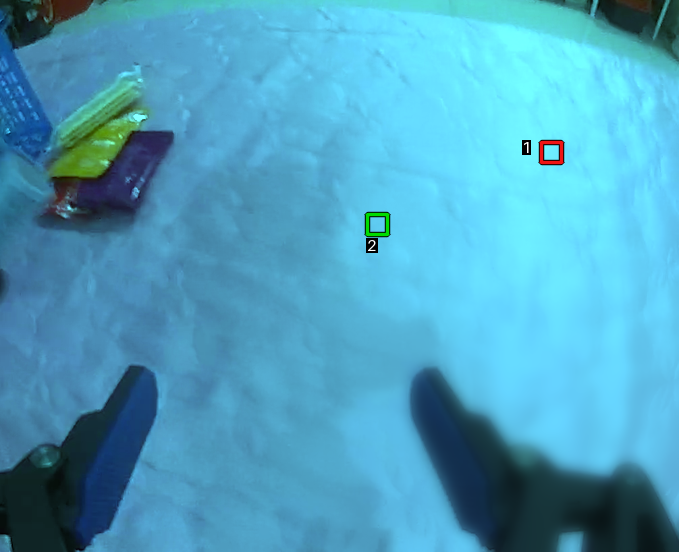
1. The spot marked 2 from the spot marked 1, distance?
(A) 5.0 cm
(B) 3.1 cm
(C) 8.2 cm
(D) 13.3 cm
D
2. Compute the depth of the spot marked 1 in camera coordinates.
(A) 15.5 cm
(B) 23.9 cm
B
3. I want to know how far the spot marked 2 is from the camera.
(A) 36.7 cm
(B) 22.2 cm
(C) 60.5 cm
B
